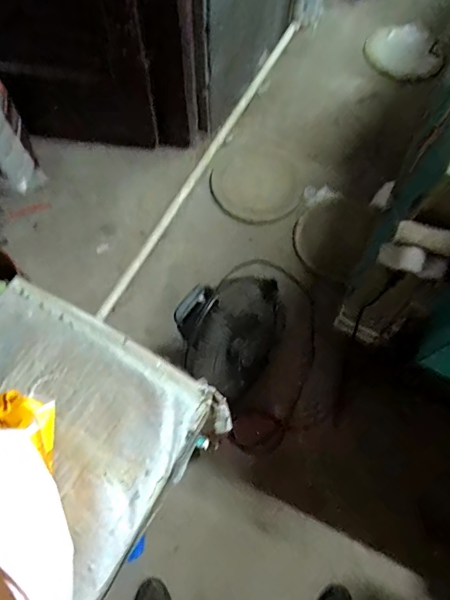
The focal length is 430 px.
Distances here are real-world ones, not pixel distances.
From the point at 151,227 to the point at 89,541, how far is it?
3.064ft

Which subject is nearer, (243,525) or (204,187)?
(243,525)

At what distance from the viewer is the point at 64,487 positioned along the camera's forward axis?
59.6 centimetres

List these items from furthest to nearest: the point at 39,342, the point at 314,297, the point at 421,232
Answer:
the point at 314,297 → the point at 39,342 → the point at 421,232

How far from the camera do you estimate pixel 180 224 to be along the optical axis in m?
1.33

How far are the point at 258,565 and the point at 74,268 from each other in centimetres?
94.3

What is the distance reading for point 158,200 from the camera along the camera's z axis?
1327mm

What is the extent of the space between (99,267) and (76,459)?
2.555 feet

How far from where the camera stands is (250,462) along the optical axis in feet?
3.69

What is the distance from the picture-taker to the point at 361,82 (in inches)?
61.10

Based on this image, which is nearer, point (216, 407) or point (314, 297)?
point (216, 407)

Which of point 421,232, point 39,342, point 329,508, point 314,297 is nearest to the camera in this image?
point 421,232

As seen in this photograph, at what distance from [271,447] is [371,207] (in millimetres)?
789

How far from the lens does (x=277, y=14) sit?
1.49 meters

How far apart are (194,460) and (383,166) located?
1074mm

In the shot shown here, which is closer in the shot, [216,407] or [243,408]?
[216,407]

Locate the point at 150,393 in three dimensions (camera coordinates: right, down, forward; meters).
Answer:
(-0.111, 0.138, 0.638)

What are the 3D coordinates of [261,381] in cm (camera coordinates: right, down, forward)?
(10.0, 22.2, 116.5)

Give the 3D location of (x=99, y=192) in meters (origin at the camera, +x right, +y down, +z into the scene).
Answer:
(-0.390, -0.334, 1.332)

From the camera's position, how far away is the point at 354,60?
1.64 m

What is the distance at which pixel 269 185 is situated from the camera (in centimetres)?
141.2

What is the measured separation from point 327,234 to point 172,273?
488 mm

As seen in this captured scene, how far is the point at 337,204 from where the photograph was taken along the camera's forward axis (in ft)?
4.49
